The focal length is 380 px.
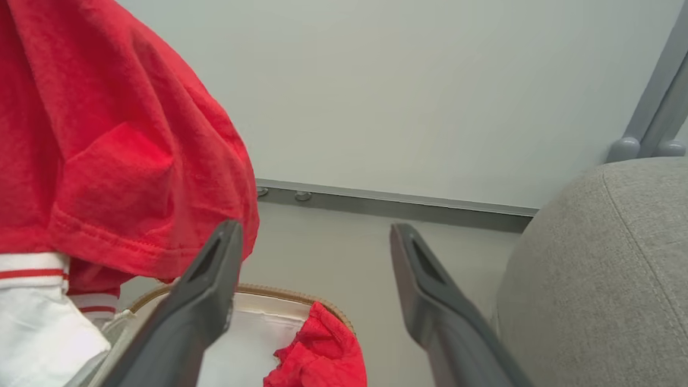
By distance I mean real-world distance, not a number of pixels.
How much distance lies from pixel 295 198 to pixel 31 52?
0.727 metres

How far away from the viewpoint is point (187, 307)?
0.074 metres

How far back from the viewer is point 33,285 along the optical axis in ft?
0.519

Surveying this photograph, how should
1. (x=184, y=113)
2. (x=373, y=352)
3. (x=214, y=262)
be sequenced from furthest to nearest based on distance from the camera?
(x=373, y=352) → (x=184, y=113) → (x=214, y=262)

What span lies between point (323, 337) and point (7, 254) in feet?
1.116

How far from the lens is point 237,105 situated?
0.702 meters

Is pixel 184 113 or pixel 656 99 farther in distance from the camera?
pixel 656 99

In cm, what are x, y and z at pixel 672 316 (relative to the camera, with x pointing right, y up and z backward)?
(20.9, -7.8, -25.1)

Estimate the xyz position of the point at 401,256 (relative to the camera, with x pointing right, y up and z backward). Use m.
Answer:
(0.015, -0.017, -0.100)

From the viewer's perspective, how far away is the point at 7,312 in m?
0.153

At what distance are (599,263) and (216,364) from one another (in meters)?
0.445

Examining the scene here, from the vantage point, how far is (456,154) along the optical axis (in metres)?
0.693

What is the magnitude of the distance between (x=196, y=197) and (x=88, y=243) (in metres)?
0.063

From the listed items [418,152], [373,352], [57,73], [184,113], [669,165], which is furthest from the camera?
[418,152]

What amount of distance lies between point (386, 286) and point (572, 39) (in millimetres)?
466

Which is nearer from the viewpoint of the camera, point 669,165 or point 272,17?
point 669,165

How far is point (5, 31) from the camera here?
0.153m

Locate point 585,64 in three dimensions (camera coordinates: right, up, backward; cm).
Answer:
(34.9, 18.7, -57.4)

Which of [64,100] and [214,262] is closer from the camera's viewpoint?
[214,262]

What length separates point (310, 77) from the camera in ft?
2.126

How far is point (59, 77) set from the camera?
0.160 metres

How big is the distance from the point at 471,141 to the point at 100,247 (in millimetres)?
619

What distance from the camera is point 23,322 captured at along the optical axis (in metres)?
0.155
